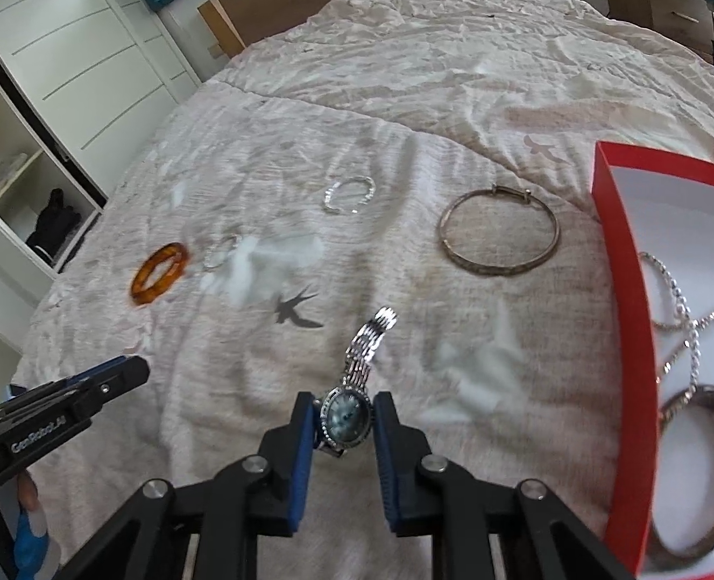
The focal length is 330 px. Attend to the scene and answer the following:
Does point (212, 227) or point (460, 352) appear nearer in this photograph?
point (460, 352)

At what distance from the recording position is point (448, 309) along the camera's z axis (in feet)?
0.495

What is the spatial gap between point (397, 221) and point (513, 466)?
14.4 cm

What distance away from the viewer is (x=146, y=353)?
0.213 meters

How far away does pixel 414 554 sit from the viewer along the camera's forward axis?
0.298ft

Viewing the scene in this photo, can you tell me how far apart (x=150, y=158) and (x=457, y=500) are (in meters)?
0.969

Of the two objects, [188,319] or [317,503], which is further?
[188,319]

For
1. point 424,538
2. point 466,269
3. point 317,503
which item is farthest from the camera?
point 466,269

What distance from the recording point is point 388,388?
0.138 meters

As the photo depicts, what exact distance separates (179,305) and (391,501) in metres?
0.225

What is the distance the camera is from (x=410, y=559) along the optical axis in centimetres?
9.0

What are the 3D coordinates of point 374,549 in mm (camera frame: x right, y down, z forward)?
(8, 98, 97)

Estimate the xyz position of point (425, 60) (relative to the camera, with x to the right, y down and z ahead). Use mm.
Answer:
(104, -343, 398)

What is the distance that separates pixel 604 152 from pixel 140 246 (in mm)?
466

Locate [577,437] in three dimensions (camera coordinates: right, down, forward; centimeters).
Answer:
(8.5, 5.4, 9.6)

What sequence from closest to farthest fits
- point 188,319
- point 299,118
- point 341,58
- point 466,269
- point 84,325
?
point 466,269, point 188,319, point 84,325, point 299,118, point 341,58

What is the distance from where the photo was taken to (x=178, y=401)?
175 mm

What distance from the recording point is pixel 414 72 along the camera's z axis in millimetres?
368

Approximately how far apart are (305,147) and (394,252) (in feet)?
0.632

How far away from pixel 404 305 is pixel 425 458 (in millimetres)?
90

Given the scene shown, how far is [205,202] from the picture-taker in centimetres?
33.2

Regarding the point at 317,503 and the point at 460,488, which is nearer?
the point at 460,488

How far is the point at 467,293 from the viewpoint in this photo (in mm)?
153
